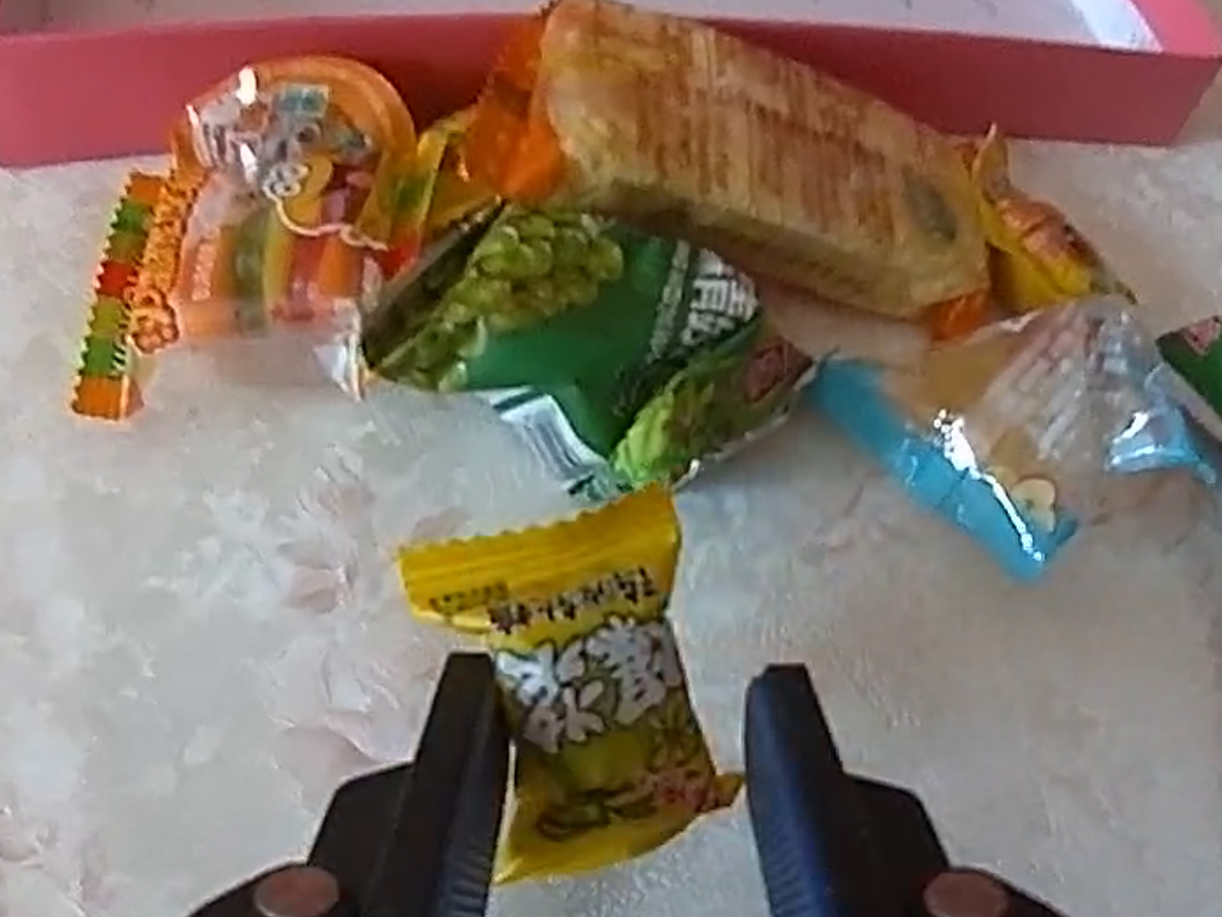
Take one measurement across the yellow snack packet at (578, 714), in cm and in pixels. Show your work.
Physical size ≈ 3.9 cm
Edges: (533, 525), (615, 863)
Size in the image = √((615 - 533)² + (863 - 525)²) = 348 px
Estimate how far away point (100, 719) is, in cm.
13.5
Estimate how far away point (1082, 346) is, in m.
0.16
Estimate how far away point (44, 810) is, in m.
0.13
